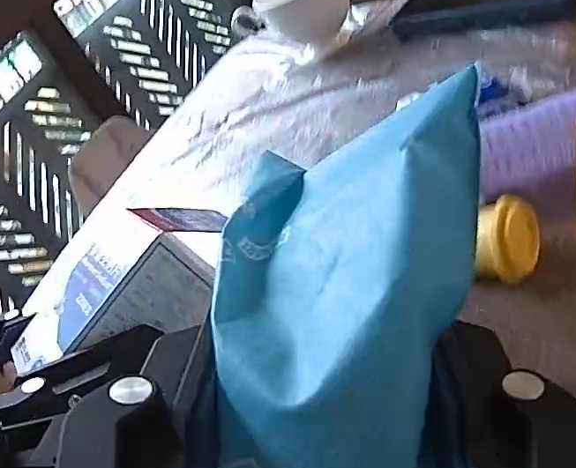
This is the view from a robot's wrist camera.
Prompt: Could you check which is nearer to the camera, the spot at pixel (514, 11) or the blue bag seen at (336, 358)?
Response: the blue bag seen at (336, 358)

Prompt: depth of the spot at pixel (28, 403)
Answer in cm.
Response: 14.7 centimeters

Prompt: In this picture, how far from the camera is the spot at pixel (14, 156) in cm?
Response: 122.3 centimeters

